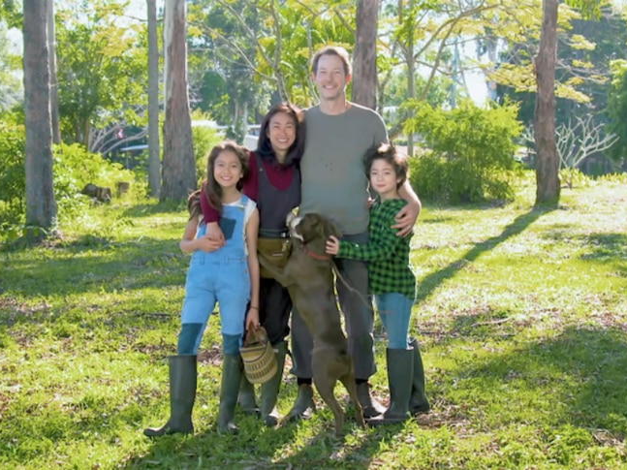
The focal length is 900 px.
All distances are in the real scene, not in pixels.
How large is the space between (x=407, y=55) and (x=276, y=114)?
24.0 meters

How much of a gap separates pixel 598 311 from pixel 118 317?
395 centimetres

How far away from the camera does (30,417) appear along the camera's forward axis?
184 inches

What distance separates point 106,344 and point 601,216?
12454mm

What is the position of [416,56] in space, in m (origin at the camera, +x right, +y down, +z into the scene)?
(3.14, -5.45, 27.49)

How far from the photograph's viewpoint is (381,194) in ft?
14.6

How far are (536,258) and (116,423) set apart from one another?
290 inches

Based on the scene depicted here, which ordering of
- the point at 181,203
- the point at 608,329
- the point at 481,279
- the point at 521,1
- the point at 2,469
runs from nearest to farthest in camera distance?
1. the point at 2,469
2. the point at 608,329
3. the point at 481,279
4. the point at 181,203
5. the point at 521,1

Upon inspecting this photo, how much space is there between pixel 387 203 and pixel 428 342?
91.6 inches

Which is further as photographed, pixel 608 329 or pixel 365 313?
pixel 608 329

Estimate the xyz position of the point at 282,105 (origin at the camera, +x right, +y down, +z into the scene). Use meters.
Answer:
(-0.15, -0.63, 4.34)

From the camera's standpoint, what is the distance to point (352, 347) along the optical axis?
15.0 ft

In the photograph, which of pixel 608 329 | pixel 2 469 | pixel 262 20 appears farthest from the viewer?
pixel 262 20

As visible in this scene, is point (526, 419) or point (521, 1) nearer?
point (526, 419)

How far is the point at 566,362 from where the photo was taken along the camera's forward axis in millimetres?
5680

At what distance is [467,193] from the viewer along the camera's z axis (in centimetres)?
2116

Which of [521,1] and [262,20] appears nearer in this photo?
[521,1]

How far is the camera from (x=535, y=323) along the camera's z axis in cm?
700

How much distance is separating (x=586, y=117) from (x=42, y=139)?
43604mm

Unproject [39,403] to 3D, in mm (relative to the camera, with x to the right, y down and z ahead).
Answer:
(-1506, 926, 4956)

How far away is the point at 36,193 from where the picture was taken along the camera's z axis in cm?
1209

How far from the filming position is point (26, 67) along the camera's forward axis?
463 inches

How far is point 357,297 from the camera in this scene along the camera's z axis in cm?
444
